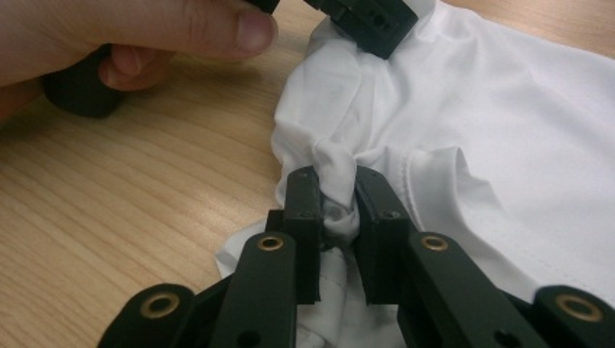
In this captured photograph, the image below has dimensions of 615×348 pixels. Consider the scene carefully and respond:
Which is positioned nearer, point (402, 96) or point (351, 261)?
point (351, 261)

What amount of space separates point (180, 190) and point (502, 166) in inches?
4.58

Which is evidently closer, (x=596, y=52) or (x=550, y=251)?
(x=550, y=251)

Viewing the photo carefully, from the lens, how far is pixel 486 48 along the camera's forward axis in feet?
0.513

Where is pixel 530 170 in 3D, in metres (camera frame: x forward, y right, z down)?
(0.108, 0.077, -0.001)

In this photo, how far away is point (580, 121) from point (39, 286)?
0.217m

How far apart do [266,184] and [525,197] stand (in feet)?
0.288

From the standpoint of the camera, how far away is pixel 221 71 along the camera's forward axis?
155 millimetres

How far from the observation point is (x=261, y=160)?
0.127 metres

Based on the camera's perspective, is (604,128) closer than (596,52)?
Yes

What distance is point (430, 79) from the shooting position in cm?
12.8

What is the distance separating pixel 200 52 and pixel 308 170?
59 millimetres

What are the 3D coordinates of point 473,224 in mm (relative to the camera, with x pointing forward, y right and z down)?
(90, 48, 14)

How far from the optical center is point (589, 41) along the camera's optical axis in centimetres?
17.5

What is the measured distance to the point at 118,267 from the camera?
10.4cm

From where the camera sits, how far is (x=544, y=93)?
5.37 inches

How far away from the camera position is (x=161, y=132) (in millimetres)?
134
